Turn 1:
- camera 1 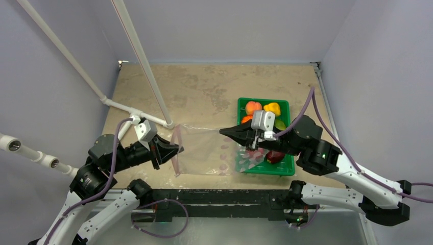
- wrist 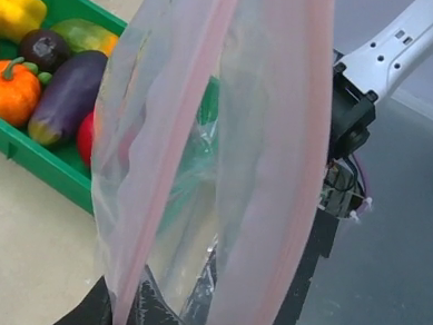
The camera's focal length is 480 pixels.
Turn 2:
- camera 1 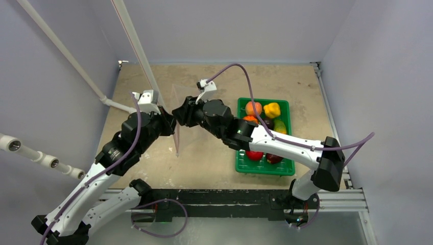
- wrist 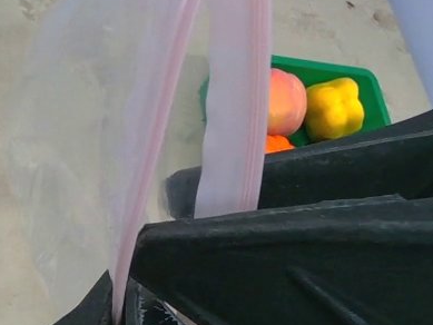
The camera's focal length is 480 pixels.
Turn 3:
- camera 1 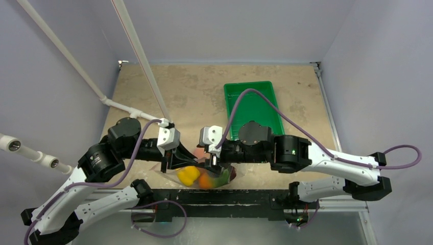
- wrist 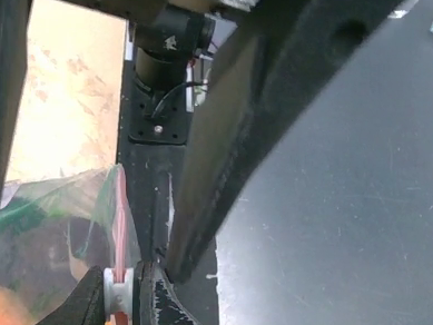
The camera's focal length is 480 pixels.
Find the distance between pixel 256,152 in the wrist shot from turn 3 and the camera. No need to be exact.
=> 11 centimeters.
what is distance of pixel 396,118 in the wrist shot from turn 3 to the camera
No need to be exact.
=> 68 centimeters.
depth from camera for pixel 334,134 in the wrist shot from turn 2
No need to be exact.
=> 57 centimeters.
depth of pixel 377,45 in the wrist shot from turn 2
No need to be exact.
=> 80 centimeters.
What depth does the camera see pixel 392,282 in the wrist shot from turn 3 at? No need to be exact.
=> 54 centimeters.
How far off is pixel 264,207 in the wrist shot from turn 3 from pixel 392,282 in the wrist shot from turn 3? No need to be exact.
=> 16 centimeters.
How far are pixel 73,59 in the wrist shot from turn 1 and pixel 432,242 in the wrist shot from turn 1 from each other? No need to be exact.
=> 52 centimeters.
